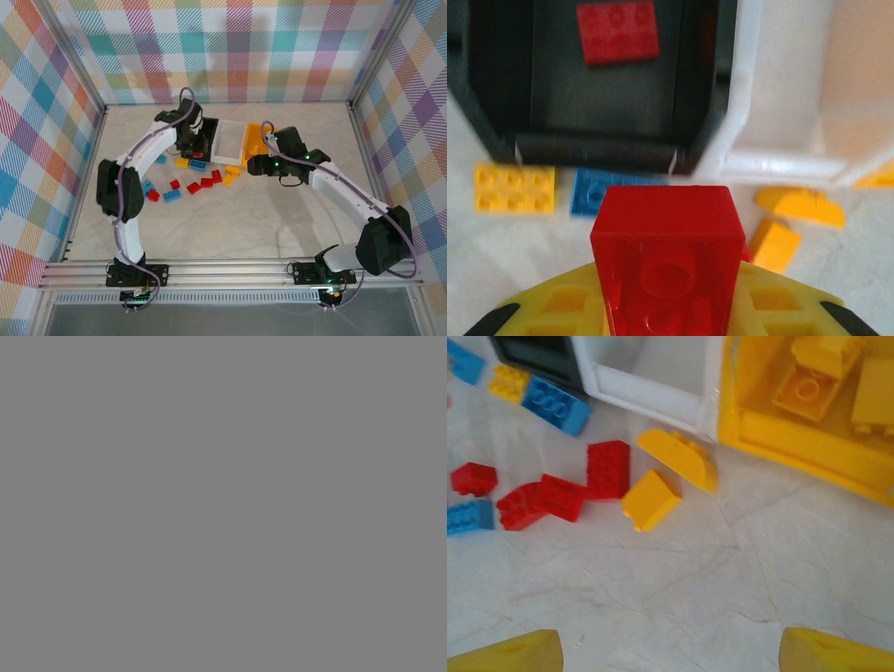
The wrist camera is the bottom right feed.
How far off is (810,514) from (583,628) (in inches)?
8.18

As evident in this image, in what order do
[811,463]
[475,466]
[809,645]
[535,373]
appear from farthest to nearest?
[475,466], [535,373], [811,463], [809,645]

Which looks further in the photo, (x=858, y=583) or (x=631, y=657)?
(x=631, y=657)

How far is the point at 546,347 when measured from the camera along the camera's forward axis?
288 millimetres

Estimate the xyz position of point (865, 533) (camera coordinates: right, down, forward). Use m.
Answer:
(0.122, 0.018, 0.213)

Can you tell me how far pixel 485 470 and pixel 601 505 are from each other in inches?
5.62

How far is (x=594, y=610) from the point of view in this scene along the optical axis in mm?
288

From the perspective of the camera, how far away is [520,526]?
1.055 feet

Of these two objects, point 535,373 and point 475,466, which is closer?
point 535,373

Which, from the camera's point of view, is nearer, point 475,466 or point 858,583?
point 858,583

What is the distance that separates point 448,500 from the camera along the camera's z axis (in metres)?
0.386

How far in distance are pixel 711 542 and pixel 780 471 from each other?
7.0cm

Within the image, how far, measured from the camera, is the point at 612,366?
273 mm

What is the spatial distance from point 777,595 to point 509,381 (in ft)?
1.027

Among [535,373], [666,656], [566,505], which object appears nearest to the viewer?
[666,656]

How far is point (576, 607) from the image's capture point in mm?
296

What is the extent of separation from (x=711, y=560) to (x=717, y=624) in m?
0.046

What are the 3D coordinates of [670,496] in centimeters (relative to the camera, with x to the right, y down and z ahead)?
(0.0, -0.6, 25.4)

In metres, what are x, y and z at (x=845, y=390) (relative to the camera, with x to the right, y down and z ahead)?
(0.113, -0.073, 0.224)

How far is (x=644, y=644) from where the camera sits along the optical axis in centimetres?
26.5

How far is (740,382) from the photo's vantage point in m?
0.197

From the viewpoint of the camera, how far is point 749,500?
0.804 ft

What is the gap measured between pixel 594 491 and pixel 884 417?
0.206 metres
